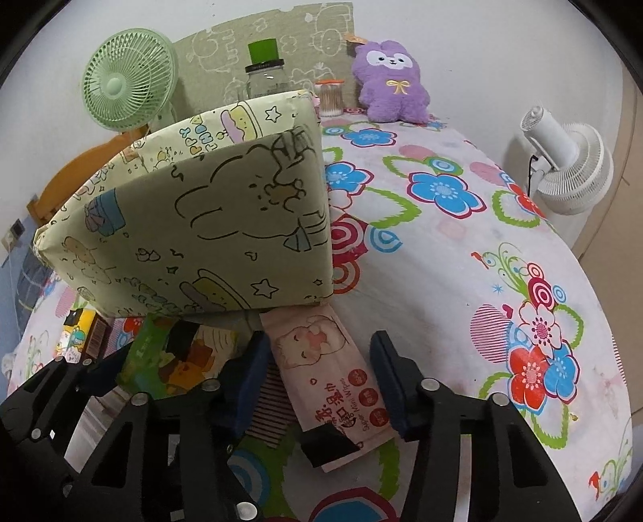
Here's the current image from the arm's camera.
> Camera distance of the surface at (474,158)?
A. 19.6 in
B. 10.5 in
B. 10.5 in
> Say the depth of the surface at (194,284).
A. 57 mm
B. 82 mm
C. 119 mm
C. 119 mm
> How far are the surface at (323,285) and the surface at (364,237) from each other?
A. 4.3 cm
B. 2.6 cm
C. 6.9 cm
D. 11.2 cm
C. 6.9 cm
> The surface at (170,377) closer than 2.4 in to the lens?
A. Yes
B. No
B. No
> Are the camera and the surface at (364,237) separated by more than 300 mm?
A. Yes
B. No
B. No
